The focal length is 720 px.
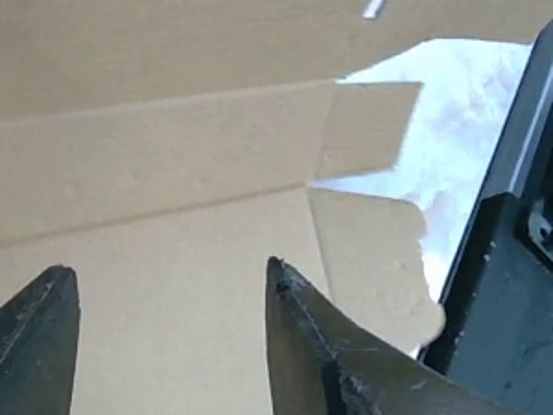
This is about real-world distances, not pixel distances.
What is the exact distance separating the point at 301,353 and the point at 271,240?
0.208 meters

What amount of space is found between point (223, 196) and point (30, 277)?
8.7cm

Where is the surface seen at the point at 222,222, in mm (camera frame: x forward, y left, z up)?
(303, 23, -6)

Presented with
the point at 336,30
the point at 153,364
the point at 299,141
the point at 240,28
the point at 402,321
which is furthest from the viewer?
the point at 402,321

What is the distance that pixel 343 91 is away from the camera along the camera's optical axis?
0.956ft

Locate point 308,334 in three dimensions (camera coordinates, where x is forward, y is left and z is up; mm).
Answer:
(106, -4, -18)

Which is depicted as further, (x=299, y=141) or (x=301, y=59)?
(x=299, y=141)

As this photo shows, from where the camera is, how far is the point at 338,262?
336mm

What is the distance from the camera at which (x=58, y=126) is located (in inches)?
9.36

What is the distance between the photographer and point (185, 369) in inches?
11.28

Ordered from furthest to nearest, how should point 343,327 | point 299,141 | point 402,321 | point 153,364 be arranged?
point 402,321 → point 299,141 → point 153,364 → point 343,327

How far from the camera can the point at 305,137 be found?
302mm

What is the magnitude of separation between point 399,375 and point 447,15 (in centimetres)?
20.6

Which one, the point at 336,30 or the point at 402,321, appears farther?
the point at 402,321

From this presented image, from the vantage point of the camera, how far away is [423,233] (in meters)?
0.384

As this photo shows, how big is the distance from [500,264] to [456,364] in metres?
0.070

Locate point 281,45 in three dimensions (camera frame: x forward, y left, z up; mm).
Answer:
(247, -1, 55)

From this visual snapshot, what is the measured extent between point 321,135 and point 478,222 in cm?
16.8

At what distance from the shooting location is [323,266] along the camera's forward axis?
0.331 meters

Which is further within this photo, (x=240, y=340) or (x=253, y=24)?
(x=240, y=340)

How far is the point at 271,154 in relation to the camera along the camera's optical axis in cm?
29.9

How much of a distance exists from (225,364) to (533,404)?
0.209 m

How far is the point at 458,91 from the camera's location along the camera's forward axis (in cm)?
44.5
